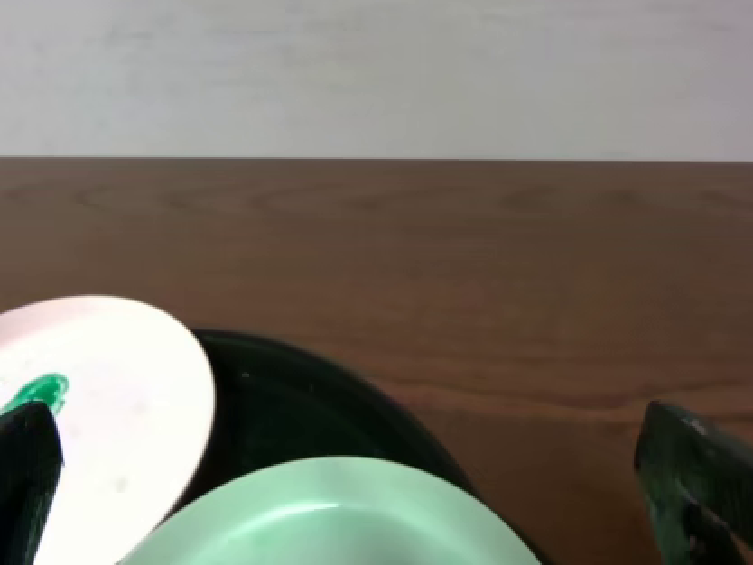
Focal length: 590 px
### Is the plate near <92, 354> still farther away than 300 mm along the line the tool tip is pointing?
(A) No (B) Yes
(A)

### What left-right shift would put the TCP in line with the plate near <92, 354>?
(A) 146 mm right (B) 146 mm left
(B)

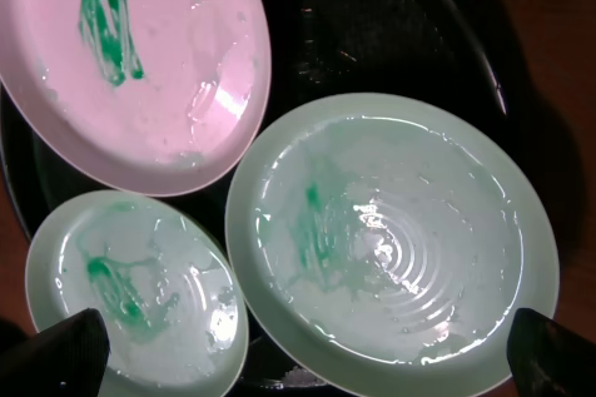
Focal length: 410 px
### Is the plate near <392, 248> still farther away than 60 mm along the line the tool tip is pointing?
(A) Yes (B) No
(A)

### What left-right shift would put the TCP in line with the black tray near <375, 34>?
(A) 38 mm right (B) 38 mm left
(A)

